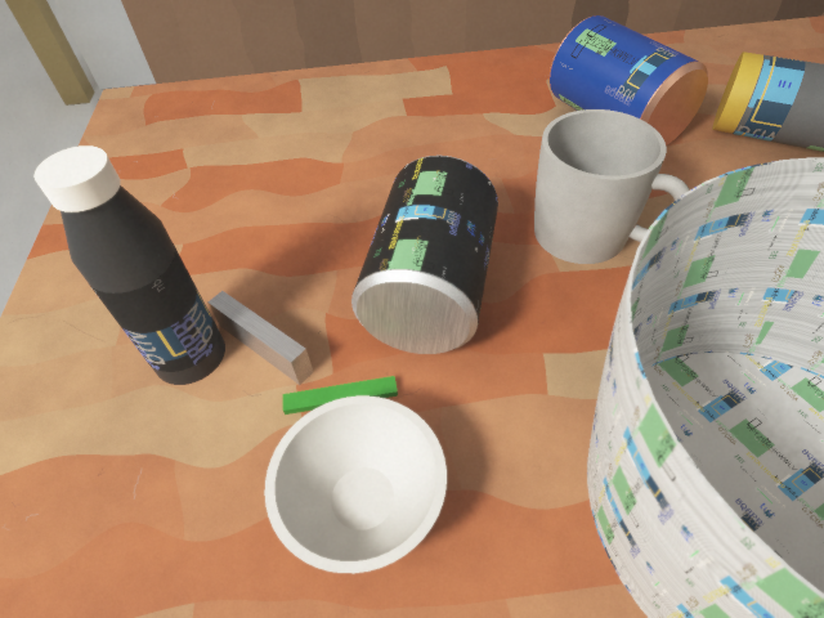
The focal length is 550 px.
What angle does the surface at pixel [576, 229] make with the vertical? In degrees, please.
4 degrees
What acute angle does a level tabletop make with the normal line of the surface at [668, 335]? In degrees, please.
7 degrees
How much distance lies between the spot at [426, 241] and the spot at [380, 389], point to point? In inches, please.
3.6 inches
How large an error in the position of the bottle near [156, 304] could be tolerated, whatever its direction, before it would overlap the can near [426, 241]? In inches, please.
3.4 inches
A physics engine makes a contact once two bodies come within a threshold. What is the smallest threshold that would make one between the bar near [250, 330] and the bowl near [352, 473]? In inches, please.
1.6 inches
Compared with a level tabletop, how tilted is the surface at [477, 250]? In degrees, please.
57 degrees
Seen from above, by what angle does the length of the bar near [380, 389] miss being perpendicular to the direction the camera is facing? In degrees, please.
10 degrees
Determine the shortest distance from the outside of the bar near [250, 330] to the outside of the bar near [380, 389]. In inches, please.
0.3 inches
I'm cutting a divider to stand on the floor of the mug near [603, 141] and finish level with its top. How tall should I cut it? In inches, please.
2.8 inches
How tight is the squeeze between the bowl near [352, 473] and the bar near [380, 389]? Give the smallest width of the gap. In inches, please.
1.1 inches
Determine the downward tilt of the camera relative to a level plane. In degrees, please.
51 degrees
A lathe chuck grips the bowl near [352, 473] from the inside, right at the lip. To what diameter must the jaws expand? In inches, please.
3.0 inches
